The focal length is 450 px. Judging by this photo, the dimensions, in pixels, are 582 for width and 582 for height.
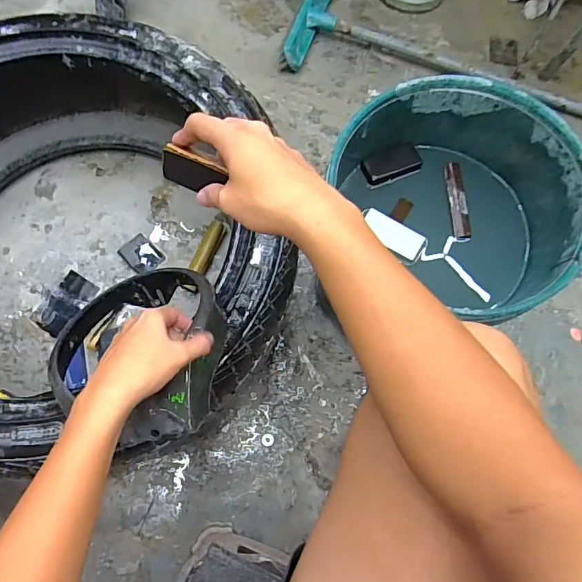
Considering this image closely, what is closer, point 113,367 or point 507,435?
point 507,435

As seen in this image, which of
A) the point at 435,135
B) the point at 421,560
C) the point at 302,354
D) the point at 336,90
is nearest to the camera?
the point at 421,560

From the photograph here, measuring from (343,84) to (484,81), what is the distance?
1.501ft

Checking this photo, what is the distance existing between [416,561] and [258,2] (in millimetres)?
1142

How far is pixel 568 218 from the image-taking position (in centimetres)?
58.0

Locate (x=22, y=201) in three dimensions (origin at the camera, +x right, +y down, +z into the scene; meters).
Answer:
(-0.518, -0.170, 0.845)

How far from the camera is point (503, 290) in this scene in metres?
0.654

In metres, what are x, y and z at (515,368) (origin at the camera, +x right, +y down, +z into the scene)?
(0.162, 0.058, 0.337)

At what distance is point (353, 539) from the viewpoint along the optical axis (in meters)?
0.342

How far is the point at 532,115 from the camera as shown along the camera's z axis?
1.947 feet

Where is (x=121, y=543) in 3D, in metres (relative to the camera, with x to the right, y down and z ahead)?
(-0.266, 0.397, 0.662)

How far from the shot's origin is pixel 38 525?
0.922ft

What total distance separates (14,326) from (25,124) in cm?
39.7

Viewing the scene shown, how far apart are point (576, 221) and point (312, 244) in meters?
0.415

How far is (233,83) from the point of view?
26.41 inches

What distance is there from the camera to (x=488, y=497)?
246 millimetres

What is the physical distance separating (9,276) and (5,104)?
1.039 feet

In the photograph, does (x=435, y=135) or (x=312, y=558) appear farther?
(x=435, y=135)

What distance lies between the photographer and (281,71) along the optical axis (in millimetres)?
998

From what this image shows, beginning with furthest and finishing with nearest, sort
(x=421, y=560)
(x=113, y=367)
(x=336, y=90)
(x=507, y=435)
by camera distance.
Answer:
(x=336, y=90) > (x=113, y=367) > (x=421, y=560) > (x=507, y=435)

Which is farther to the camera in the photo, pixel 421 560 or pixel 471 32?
pixel 471 32

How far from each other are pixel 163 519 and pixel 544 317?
75.6 cm

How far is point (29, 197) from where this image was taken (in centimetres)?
85.2
